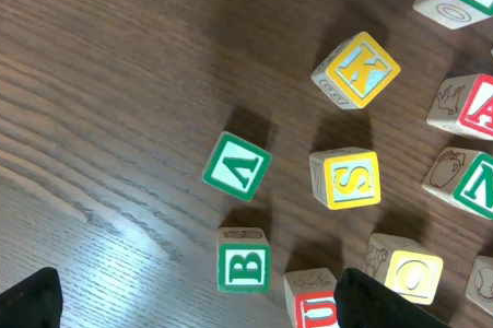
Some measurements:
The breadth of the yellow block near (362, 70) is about 3.0 centimeters.
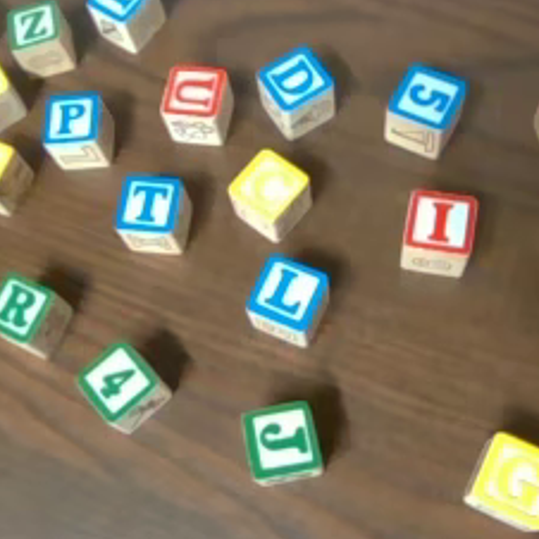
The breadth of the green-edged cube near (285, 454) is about 3.0 centimeters.
